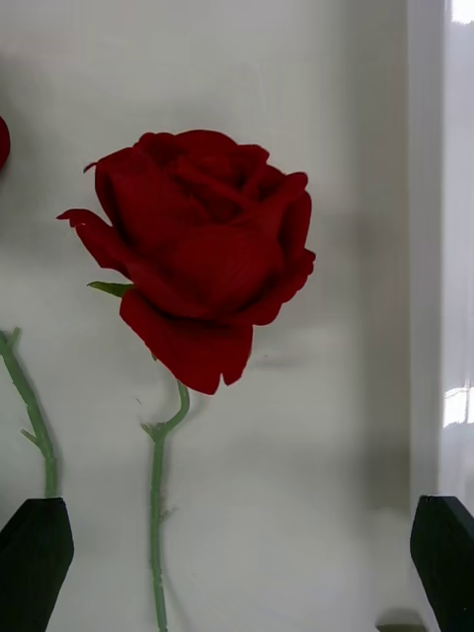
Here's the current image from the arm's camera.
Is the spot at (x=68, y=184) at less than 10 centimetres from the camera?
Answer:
Nope.
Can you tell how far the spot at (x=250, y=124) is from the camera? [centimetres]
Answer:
16 centimetres.
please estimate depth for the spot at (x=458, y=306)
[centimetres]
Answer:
15 centimetres.
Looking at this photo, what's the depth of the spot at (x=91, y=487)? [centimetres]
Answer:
22 centimetres.
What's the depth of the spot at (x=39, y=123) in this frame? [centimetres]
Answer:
17 centimetres.
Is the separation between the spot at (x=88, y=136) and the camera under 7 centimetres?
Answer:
Nope.
